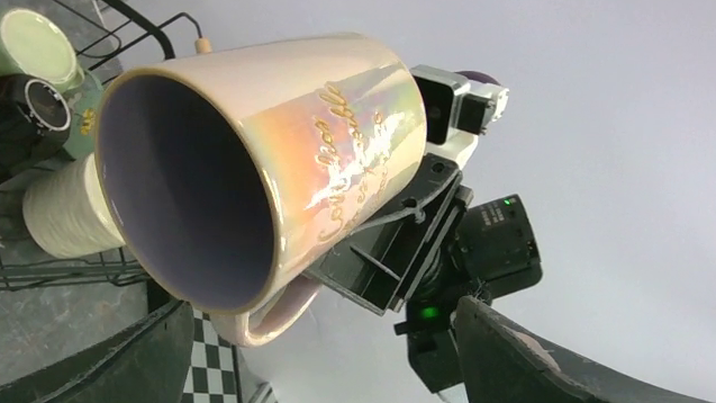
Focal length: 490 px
Considering only horizontal position, should the pale green mug at (20, 44) be moved right or left to be centred in the frame?

right

Based on this photo, does the cream mug at (262, 137) appear right of the end effector?

no

Which way, up or down in the image, would the pale green mug at (20, 44) have to slide to end up at the cream mug at (262, 137)?

down

In the direction the gripper is pointing, would moving 0.2 metres leave the fingertips short of the pale green mug at (20, 44)?

yes

Moving the pale green mug at (20, 44) so it sits at the cream mug at (262, 137): farther from the camera, or closer to the camera?

closer

